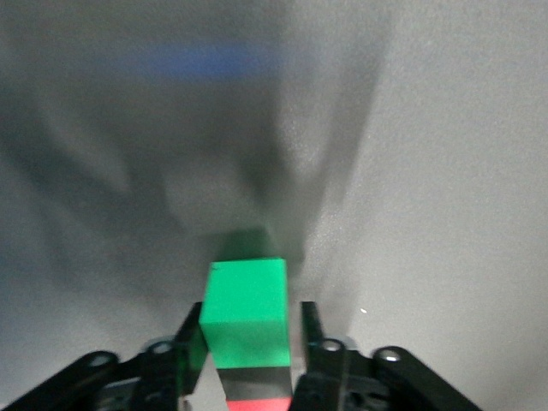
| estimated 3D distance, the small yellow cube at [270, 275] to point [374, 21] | Small yellow cube not visible |
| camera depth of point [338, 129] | 12.3 cm |
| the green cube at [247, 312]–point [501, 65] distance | 12.7 cm |
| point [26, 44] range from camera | 10.2 cm |
